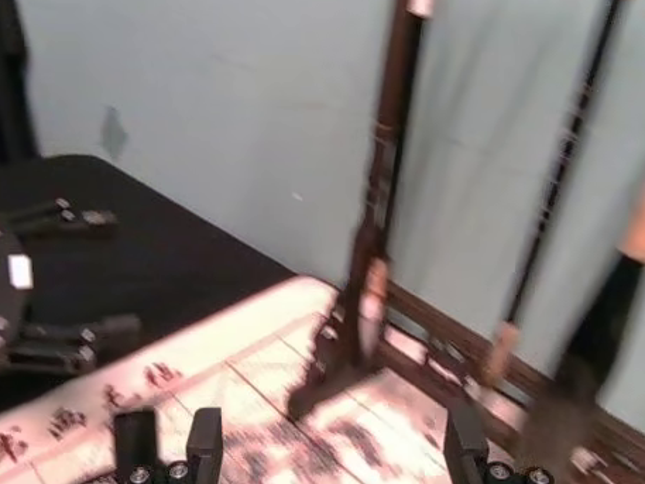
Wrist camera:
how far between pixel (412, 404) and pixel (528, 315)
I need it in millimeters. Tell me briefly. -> The estimated distance from pixel (528, 315) to pixel (412, 404) is 107 mm.
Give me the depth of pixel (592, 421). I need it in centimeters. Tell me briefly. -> Pixel (592, 421) appears at a camera distance of 25.4 cm.
